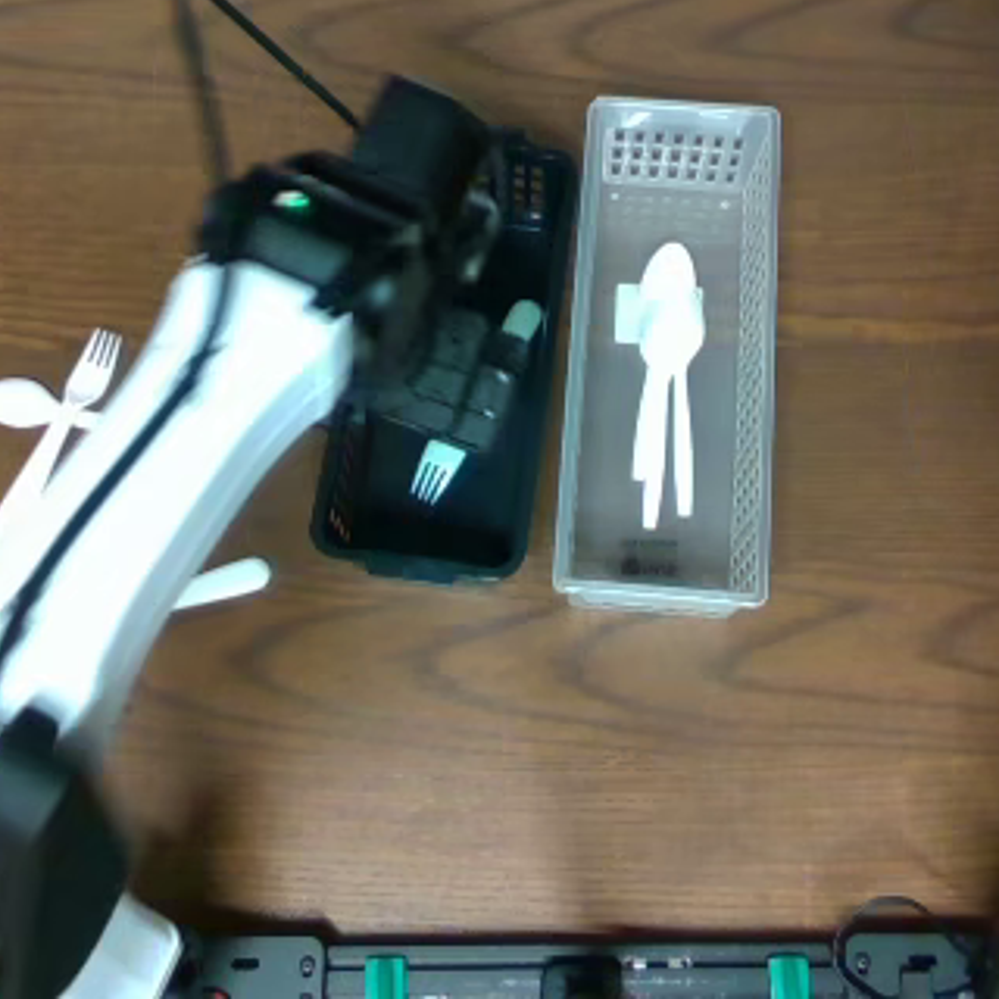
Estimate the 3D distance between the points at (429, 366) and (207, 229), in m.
0.202
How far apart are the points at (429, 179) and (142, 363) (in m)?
0.174
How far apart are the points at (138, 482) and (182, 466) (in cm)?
1.5
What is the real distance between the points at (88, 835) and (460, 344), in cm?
33.7
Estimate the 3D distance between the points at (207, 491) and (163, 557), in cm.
2.8
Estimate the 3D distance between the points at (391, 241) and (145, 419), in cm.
12.2
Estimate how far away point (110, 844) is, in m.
0.467
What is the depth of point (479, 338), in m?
0.713
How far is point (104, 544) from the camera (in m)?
0.454
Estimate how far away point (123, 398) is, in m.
0.487
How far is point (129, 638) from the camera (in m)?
0.459
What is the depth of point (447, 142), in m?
0.619
